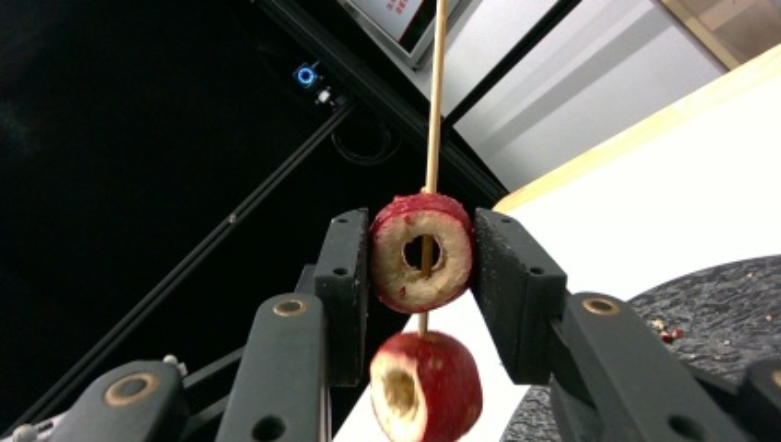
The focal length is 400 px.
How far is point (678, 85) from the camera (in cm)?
120.4
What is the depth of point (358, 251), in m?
0.087
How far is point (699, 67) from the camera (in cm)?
114.8
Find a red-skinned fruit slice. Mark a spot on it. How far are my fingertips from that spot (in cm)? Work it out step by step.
Where the fingertips would meet: pixel (420, 251), depth ≈ 11.2 cm
Red-skinned fruit slice: pixel (426, 391), depth ≈ 9.7 cm
Ahead = object depth - fingertip depth = 9.7 - 11.2 = -1.5 cm
Right of the fingertips ≈ 0.0 cm
Down from the fingertips ≈ 3.3 cm
Total distance = √(ahead² + right² + down²) = √((-1.5)² + 0.0² + 3.3²) = 3.6 cm
